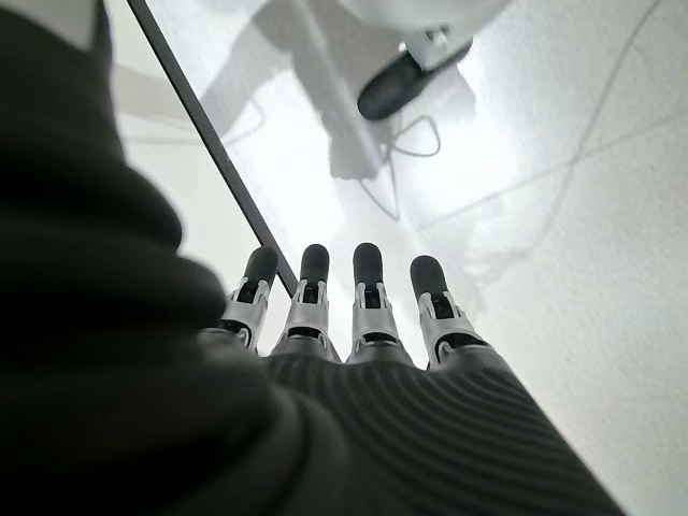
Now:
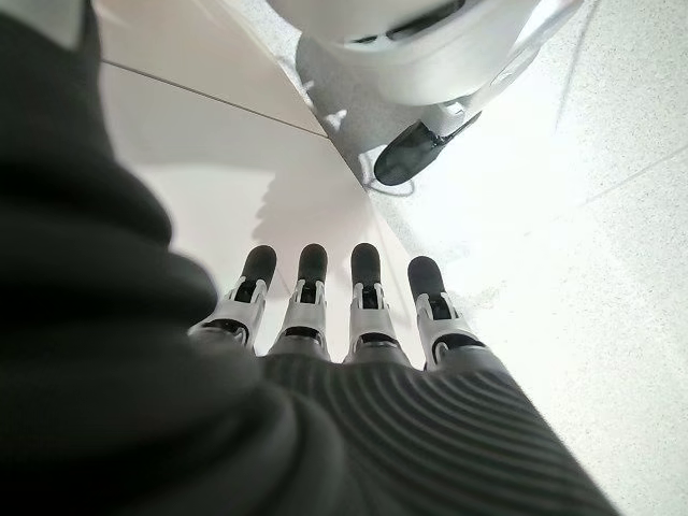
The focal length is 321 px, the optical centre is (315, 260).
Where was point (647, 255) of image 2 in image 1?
[466, 276]
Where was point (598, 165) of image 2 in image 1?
[433, 199]
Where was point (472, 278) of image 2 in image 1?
[337, 279]
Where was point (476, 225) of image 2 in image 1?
[342, 235]
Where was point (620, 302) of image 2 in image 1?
hidden
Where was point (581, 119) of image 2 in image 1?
[423, 159]
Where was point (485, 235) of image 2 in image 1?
[348, 245]
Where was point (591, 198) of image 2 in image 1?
[427, 225]
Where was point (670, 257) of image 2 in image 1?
[483, 280]
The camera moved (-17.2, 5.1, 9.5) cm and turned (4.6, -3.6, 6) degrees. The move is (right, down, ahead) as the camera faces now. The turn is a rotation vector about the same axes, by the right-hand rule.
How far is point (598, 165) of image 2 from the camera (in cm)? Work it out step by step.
In image 1: (433, 199)
Lens distortion: small
Without the rotation = (433, 199) rotated by (-4.6, 3.6, -6) degrees = (449, 211)
Parallax in x = 449 − 598 = -149 px
Pixels from centre = 449 − 315 = 134 px
Depth = (focal length × move right − pixels from centre × move ahead) ÷ parallax = (321 × (-17.2) − 134 × 9.5) ÷ (-149) = (-5521.2 − 1273) ÷ (-149) = -6794.2 ÷ (-149) = 45.6 cm
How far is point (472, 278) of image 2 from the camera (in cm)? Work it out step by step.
In image 1: (337, 279)
Lens distortion: small
Without the rotation = (337, 279) rotated by (-4.6, 3.6, -6) degrees = (361, 302)
Parallax in x = 361 − 472 = -111 px
Pixels from centre = 361 − 315 = 46 px
Depth = (focal length × move right − pixels from centre × move ahead) ÷ parallax = (321 × (-17.2) − 46 × 9.5) ÷ (-111) = (-5521.2 − 437) ÷ (-111) = -5958.2 ÷ (-111) = 53.7 cm
